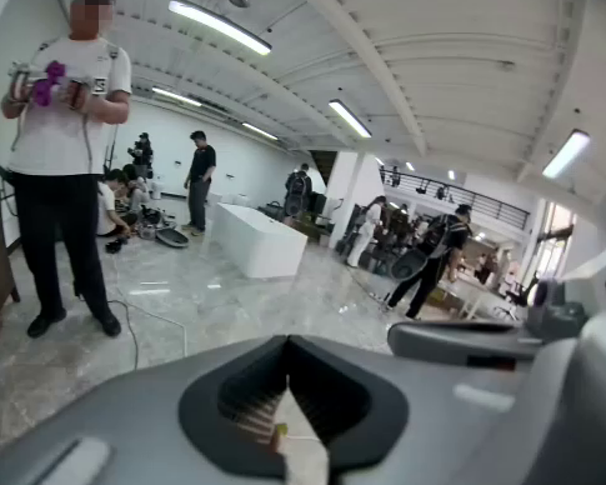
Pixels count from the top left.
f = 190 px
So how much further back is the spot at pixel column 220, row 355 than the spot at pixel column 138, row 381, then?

2.7 cm.

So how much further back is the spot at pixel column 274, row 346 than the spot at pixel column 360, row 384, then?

3.1 cm.

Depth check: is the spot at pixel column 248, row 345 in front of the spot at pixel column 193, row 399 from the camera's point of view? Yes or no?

No.

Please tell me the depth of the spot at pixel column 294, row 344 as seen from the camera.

9.6 cm.

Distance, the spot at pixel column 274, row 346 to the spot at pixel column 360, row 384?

4.7 cm.

